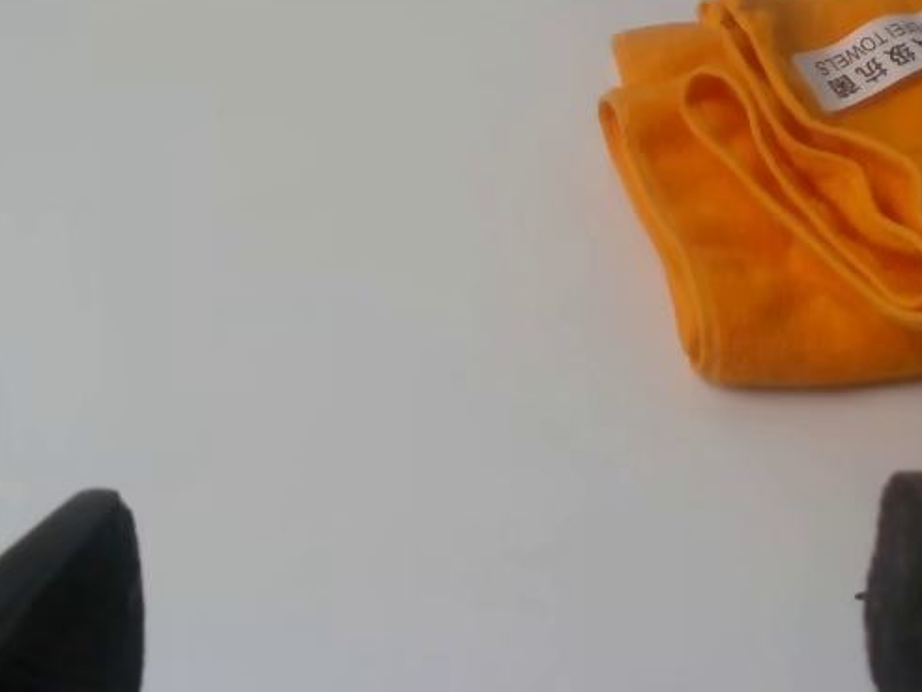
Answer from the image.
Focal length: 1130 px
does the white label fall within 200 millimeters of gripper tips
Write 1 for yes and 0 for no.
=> 0
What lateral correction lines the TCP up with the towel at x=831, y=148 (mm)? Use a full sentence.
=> The arm's lateral step to align the jaws with the towel is 139 millimeters to the right.
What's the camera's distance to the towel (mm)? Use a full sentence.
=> The estimated depth of the towel from the camera is 433 millimeters.
